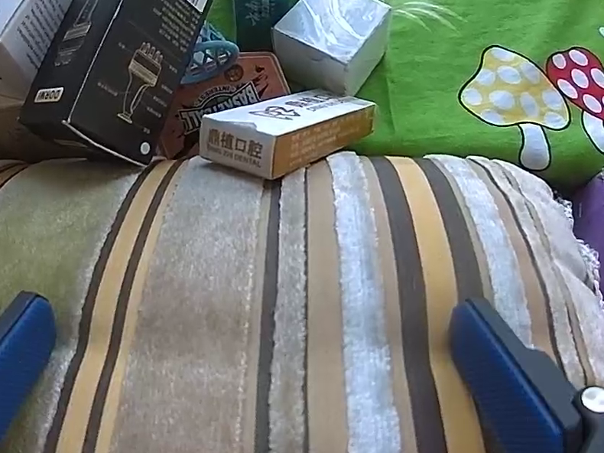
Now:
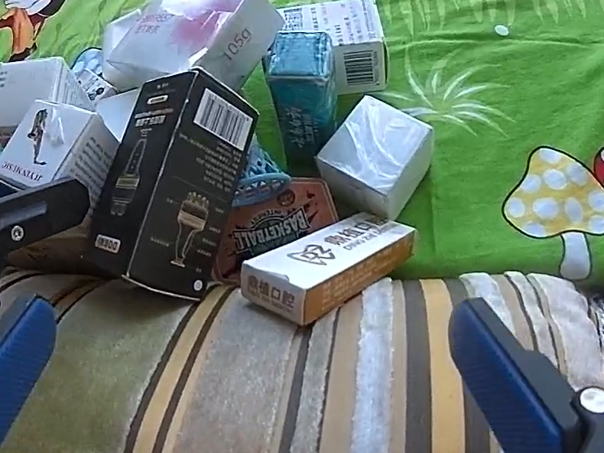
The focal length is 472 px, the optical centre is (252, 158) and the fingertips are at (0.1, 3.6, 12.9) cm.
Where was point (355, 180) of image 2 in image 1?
[314, 49]
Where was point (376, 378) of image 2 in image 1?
[360, 237]
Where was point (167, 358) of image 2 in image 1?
[118, 228]
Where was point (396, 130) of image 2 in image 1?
[355, 8]
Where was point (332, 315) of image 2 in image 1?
[300, 175]
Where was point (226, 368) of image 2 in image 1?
[189, 230]
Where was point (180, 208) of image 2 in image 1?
[132, 57]
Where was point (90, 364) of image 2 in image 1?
[29, 242]
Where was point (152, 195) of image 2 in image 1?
[103, 38]
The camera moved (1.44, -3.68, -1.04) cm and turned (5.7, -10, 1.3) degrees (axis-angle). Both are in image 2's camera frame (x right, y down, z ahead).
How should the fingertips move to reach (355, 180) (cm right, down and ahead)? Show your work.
In image 1: (314, 49)
Lens distortion: small
Without the rotation = (314, 49) rotated by (-5.7, 10, -1.3) degrees = (397, 92)
Parallax in y = 92 − 180 = -88 px
Pixels from centre = 92 − 158 = -66 px
Depth = (focal length × move down − pixels from centre × move ahead) / parallax = (472 × (-3.68) − (-66) × (-1.04)) / (-88) = (-1736.96 − 68.64) / (-88) = -1805.6 / (-88) = 20.5 cm
Right of the camera = (x − centre x) × depth / focal length = (355 − 252) × 20.5 / 472 = 4.5 cm
Down from the camera = (y − centre y) × depth / focal length = (180 − 158) × 20.5 / 472 = 1.0 cm
From the fingertips = (right, down, depth) − fingertips = (4.5, 1.0, 20.5) − (0.1, 3.6, 12.9) = (4.4, -2.6, 7.6) cm
Between the fingers? no
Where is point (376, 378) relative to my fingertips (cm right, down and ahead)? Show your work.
In image 1: (360, 237)
Lens distortion: too large to triangulate
Depth by eye ≈ 12.9 cm
Right of the camera ≈ 3.8 cm
Down from the camera ≈ 6.7 cm
From the fingertips = (right, down, depth) − fingertips = (3.8, 6.7, 12.9) − (0.1, 3.6, 12.9) = (3.7, 3.1, 0.0) cm
Between the fingers? no
